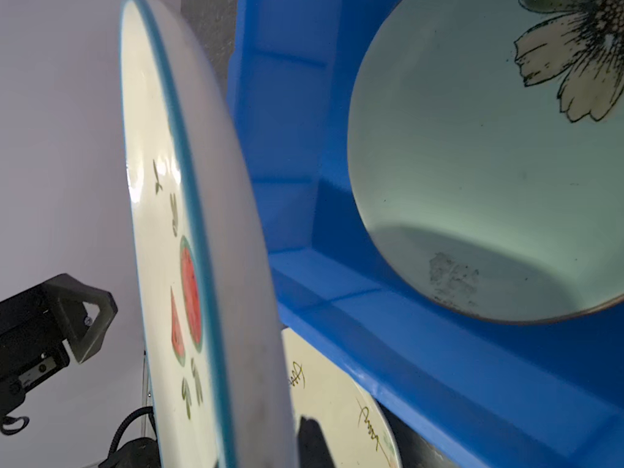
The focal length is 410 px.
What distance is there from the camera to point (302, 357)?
1.341 feet

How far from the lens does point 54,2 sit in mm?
533

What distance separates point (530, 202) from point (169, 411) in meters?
0.21

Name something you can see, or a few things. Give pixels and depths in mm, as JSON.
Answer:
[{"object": "green plate", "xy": [547, 122], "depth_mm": 227}]

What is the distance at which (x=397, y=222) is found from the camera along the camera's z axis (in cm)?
29.2

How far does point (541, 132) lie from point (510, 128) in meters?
0.02

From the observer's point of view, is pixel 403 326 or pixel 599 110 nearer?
pixel 599 110

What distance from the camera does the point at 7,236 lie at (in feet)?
1.93

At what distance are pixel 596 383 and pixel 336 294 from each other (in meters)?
0.15

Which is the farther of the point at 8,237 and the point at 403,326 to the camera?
the point at 8,237

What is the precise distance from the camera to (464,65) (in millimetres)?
255

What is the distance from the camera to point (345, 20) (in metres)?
0.34

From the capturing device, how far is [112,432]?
821mm

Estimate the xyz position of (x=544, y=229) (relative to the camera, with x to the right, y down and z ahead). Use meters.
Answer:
(0.121, -0.003, 0.233)

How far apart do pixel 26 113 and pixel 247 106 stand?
441 mm

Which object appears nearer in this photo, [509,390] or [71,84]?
[509,390]

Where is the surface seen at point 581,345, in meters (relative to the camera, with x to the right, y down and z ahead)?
(0.139, 0.053, 0.235)

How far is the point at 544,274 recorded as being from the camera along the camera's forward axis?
0.23m
